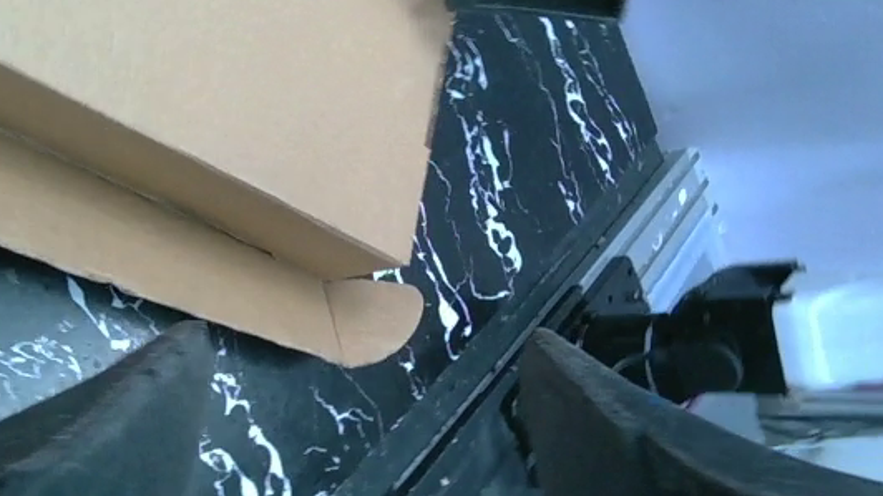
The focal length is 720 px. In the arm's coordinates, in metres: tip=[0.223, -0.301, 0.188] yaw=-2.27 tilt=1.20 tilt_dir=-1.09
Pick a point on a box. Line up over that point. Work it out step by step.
Box: at (95, 48)
Spot straight below the gripper: (44, 353)
Offset right in the image ≈ -0.013 m (as if seen from straight overhead; perspective puts the point's pixel right of the landing spot)
Offset up in the image ≈ 0.099 m
Image right, in the arm's axes = (cos(yaw), sin(yaw)) = (cos(-2.27), sin(-2.27)) = (-0.644, -0.765)
Image up, in the arm's axes = (-sin(yaw), cos(yaw)) = (0.765, -0.644)
Move = offset right × image right + offset up × image up = -0.013 × (-0.644, -0.765) + 0.099 × (0.765, -0.644) = (0.084, -0.054) m
New position = tip + move = (0.223, -0.301) + (0.084, -0.054) = (0.307, -0.355) m
Distance to move = √(0.084² + (-0.054)²) = 0.100 m
Lined up already (within 0.02 m)? 0.100 ≥ 0.02, so no
